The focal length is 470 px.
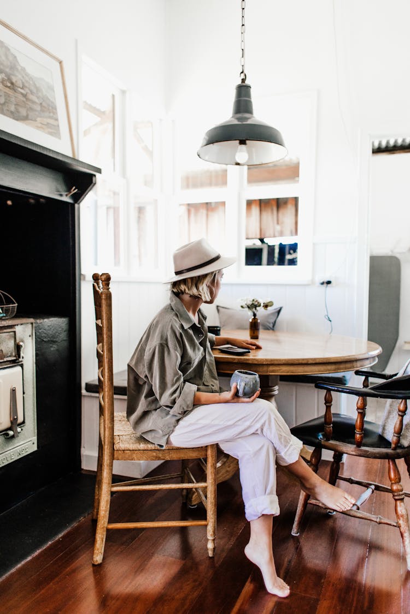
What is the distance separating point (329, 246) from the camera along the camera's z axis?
156 inches

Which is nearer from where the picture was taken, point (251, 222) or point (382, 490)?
point (382, 490)

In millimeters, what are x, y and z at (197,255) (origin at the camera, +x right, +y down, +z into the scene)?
(-35, -230, 2061)

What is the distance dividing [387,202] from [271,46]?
2329mm

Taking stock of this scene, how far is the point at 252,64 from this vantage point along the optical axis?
4117mm

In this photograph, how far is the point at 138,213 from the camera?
160 inches

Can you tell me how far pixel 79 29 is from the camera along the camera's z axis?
3.00m

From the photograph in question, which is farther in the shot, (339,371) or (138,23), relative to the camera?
(138,23)

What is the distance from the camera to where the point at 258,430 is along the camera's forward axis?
1.86 metres

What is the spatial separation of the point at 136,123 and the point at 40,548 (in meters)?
3.27

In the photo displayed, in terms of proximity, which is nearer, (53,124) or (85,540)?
(85,540)

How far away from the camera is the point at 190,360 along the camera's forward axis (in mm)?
2018

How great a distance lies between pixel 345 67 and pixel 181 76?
147cm

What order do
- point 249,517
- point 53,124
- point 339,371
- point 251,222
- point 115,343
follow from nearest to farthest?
point 249,517
point 339,371
point 53,124
point 115,343
point 251,222

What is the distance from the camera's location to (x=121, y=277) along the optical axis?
11.7 feet

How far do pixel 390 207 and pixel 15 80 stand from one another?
4.36m

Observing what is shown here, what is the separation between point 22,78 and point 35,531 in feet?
7.51

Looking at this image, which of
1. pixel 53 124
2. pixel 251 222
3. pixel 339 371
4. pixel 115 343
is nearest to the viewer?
pixel 339 371

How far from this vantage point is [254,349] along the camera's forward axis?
254 cm

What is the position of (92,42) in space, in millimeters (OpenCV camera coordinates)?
(-764, -1794, 3152)

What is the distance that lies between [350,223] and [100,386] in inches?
105

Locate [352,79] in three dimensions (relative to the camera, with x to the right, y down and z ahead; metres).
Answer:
(1.21, -1.87, 3.83)

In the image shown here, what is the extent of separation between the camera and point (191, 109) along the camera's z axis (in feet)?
14.3
